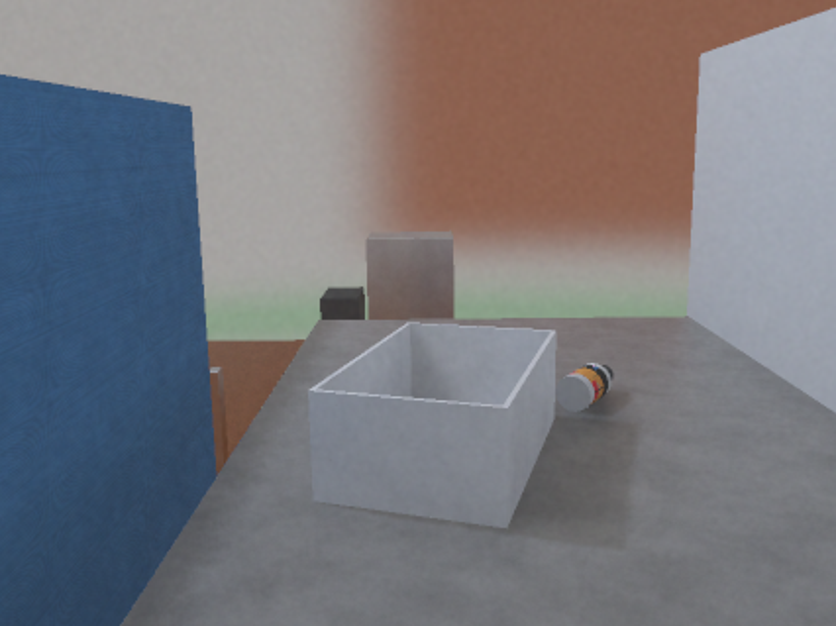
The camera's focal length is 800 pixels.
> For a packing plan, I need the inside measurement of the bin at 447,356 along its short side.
19 cm.
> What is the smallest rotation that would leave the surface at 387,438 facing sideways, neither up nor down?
0 degrees.
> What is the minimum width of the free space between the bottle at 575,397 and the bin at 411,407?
4 cm.
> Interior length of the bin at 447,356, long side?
32 cm.
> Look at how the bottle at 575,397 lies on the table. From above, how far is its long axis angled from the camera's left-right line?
56 degrees.
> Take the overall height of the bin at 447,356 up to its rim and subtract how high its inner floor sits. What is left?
11 cm.
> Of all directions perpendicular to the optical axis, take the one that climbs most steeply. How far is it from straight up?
12 degrees.
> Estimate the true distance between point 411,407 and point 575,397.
39 cm.
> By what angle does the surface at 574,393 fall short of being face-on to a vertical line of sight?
90 degrees.
